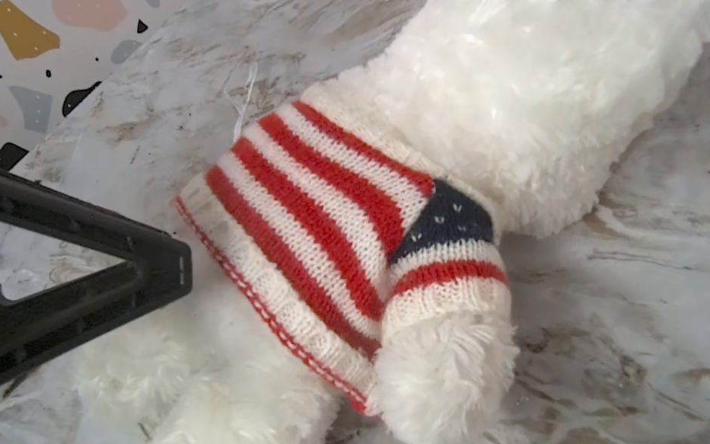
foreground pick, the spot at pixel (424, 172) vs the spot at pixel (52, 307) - the spot at pixel (52, 307)
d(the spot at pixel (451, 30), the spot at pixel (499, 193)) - 58 millimeters
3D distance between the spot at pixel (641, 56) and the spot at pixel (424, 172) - 79 millimeters
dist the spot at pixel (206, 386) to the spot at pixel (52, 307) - 62 millimeters
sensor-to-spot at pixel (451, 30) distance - 192 millimeters
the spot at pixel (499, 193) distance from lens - 189 millimeters
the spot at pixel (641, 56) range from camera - 168 millimeters
